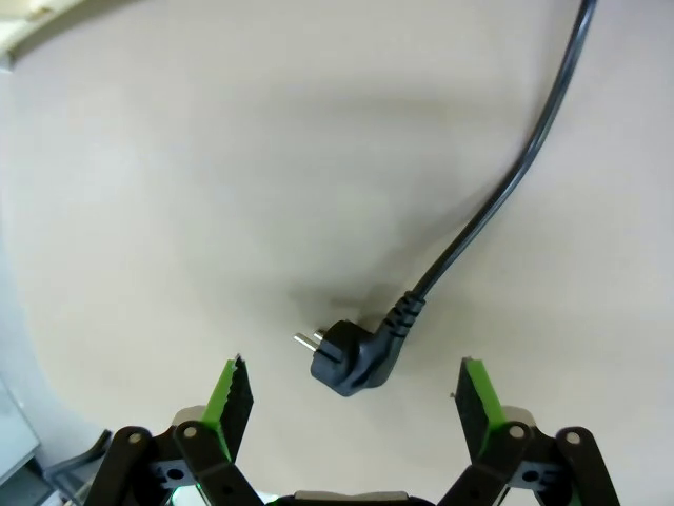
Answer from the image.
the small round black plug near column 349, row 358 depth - 18.4 cm.
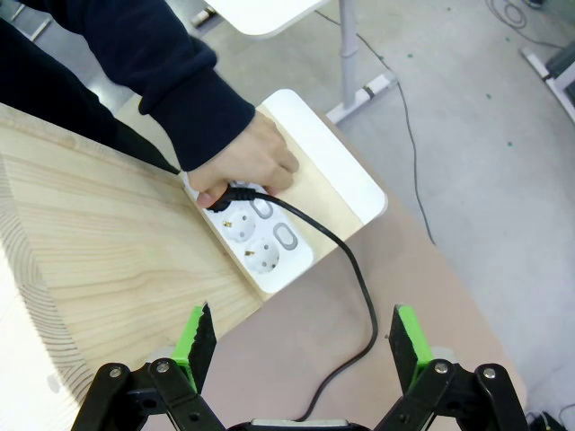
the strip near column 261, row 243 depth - 34.4 cm.
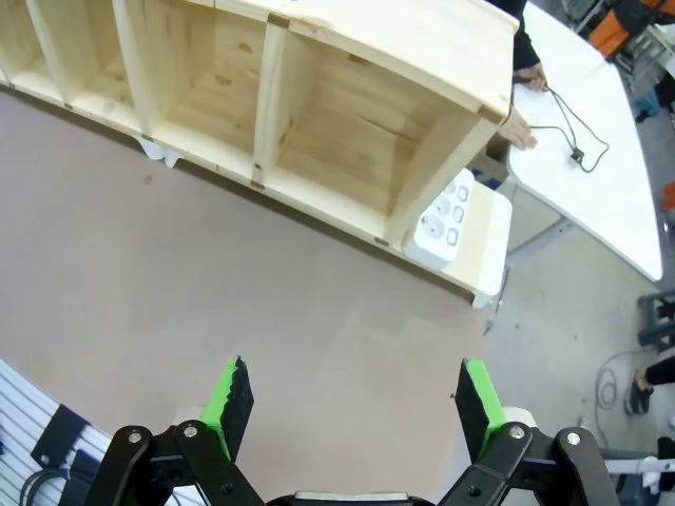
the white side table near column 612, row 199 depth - 84.9 cm.
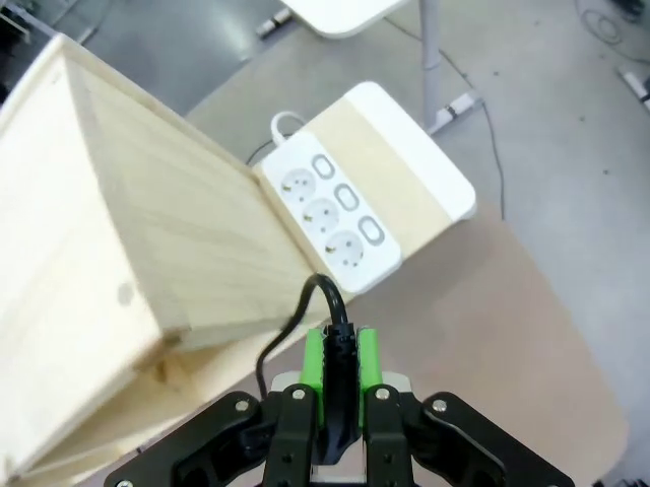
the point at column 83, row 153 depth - 13.1 cm.
